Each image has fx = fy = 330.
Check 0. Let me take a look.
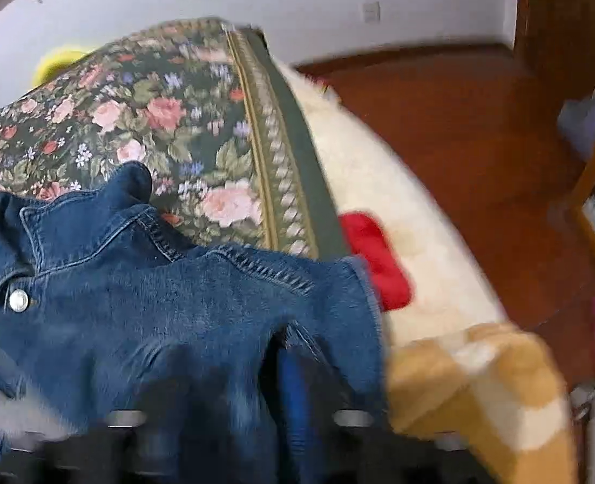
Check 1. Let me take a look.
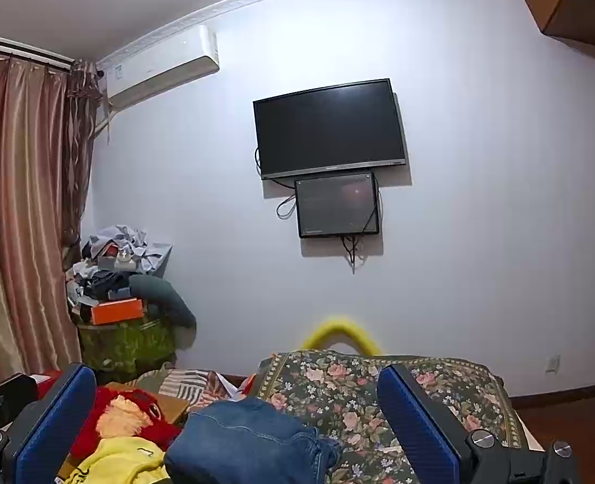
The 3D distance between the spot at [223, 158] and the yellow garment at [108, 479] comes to 161.9 cm.
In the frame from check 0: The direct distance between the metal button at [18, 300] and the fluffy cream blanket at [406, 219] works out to 33.9 cm.
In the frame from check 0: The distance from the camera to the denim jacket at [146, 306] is 18.5 cm.
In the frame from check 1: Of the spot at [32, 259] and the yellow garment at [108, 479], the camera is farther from the spot at [32, 259].
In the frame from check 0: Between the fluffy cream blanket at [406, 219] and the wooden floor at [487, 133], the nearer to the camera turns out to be the fluffy cream blanket.
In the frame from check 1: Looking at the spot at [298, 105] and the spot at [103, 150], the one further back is the spot at [103, 150].
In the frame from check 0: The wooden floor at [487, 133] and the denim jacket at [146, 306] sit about 122.8 cm from each other.
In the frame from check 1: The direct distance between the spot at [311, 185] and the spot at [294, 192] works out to 12.8 cm.
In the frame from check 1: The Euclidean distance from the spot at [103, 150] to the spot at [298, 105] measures 143.1 cm.
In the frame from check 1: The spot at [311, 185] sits 156.8 cm from the camera.
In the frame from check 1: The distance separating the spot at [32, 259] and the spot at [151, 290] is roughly 72.8 cm.
